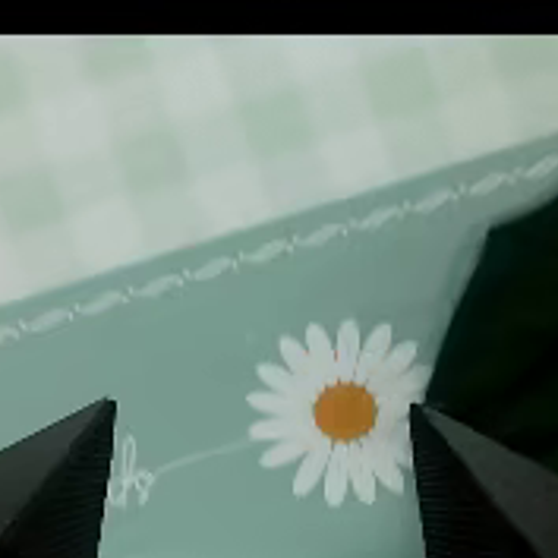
Give an estimate of the distance between the surface at [33, 364] and the surface at [121, 389].

5.6 cm

Give me the depth of the surface at [152, 338].

45.8 cm

Using depth, how far is the surface at [297, 162] from the surface at [152, 338]?

13.9 cm

